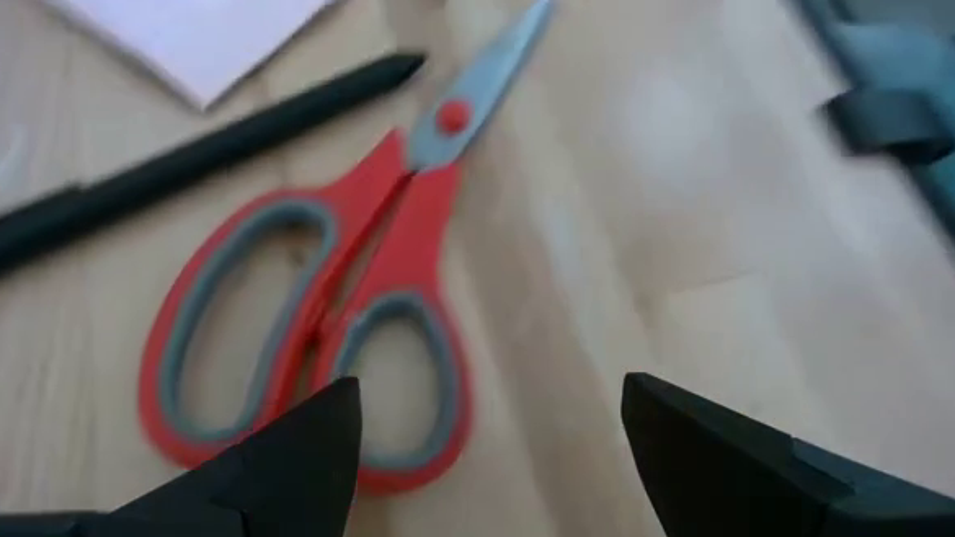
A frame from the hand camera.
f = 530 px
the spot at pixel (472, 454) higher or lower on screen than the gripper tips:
Lower
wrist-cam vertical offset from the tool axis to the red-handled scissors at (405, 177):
Up: 3.7 centimetres
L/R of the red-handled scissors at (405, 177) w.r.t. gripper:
Left
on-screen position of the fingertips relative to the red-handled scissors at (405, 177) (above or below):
Below
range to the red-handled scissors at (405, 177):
14.4 centimetres
